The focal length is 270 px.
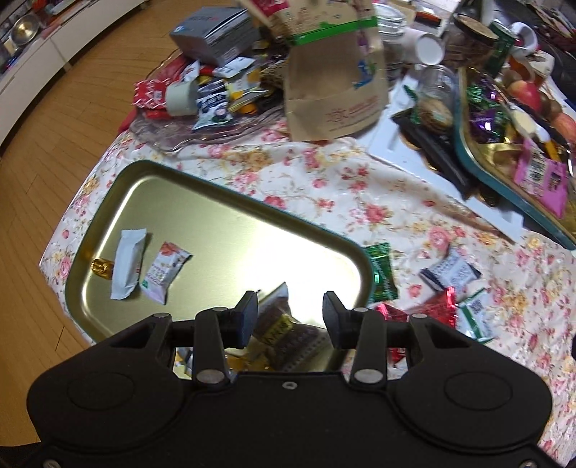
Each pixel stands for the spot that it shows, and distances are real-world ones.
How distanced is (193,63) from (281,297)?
1.128ft

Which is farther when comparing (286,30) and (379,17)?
(379,17)

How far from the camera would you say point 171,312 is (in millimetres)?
247

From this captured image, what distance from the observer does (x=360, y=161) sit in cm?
26.4

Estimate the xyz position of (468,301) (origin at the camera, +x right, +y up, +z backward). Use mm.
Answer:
(176, -66, -217)

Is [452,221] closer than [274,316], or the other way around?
[274,316]

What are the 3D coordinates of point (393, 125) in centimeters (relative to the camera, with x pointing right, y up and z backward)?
(12.8, 13.7, -29.9)

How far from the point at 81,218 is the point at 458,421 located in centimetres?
39.5

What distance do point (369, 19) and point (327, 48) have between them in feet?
0.298

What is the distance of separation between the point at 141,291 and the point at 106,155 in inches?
8.36

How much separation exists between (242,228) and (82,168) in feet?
2.651

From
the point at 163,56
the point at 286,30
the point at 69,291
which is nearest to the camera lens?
the point at 286,30

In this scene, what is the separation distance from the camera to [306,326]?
222 millimetres

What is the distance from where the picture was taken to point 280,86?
29.9cm

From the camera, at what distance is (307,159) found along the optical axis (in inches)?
11.26

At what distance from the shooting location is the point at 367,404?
0.051 metres

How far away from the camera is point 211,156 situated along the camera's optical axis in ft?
0.930

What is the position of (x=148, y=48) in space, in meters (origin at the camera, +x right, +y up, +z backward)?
(-0.676, 0.884, -0.910)

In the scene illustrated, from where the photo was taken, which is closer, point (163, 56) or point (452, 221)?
point (452, 221)

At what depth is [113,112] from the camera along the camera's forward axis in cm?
76.3

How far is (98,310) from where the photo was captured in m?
0.246

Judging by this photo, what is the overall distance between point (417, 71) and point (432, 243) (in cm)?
28.2

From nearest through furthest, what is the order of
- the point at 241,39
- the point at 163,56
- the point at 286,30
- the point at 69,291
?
the point at 286,30 < the point at 69,291 < the point at 241,39 < the point at 163,56
